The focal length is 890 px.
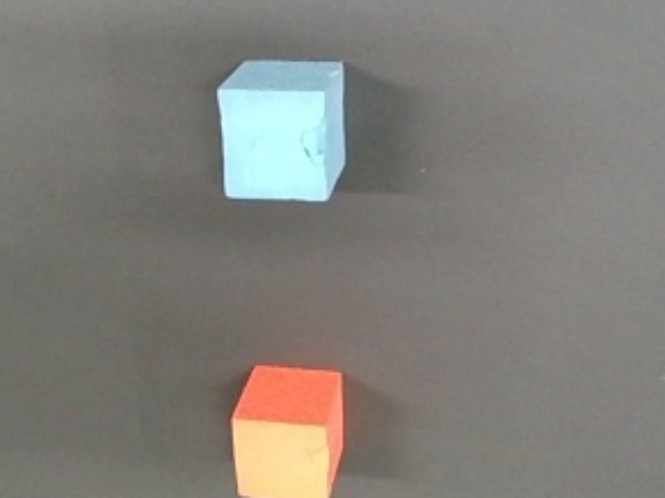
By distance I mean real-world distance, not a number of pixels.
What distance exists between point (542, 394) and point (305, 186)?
219 millimetres

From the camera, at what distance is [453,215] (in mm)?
530

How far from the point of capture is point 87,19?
516 millimetres

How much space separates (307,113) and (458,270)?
15.2cm

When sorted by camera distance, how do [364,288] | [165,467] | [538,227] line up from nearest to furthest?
[538,227]
[364,288]
[165,467]

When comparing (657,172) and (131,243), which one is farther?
(131,243)

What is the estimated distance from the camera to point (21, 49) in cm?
53.1

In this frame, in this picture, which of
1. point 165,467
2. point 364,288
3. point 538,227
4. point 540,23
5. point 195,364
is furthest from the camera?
point 165,467

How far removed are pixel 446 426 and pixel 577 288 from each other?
5.23 inches

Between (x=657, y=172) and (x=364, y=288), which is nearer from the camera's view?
(x=657, y=172)

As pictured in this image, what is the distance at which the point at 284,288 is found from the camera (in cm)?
57.2

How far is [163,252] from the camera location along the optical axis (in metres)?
0.576

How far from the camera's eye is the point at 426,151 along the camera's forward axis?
51.6 centimetres

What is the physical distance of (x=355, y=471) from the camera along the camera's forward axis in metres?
0.626

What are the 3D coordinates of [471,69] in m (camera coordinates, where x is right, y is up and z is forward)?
(0.078, 0.100, 0.490)

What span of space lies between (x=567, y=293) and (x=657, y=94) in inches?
5.15

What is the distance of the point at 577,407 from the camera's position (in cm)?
57.2

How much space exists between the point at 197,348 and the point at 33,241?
13.1 cm

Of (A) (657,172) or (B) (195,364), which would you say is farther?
(B) (195,364)

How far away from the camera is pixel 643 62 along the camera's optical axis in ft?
1.546

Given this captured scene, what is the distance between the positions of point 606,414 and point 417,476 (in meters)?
0.137

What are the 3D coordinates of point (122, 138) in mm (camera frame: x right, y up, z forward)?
(-130, 69, 546)

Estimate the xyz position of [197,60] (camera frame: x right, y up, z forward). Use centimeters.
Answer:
(-7.9, 11.0, 51.5)
